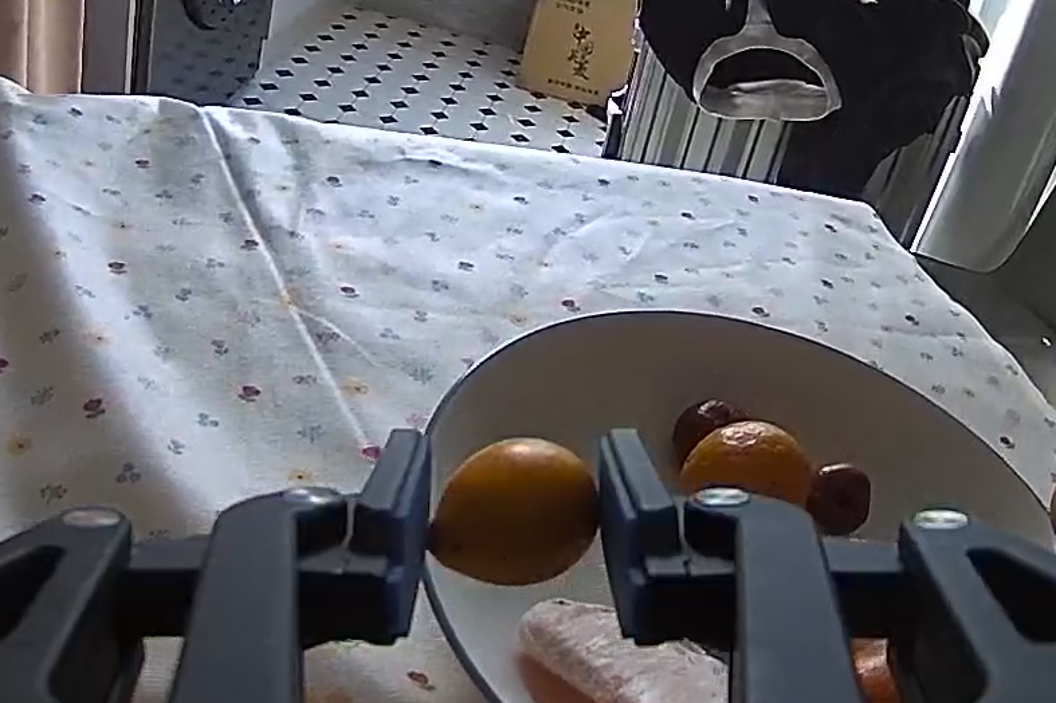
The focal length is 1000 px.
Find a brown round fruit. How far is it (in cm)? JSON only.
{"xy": [518, 505], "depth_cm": 13.3}
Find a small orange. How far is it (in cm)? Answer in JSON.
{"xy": [749, 456], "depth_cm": 28.0}
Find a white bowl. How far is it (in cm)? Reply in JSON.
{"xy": [585, 377], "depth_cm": 31.5}
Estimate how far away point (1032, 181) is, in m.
1.211
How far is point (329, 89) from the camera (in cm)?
227.5
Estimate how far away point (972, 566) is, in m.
0.082
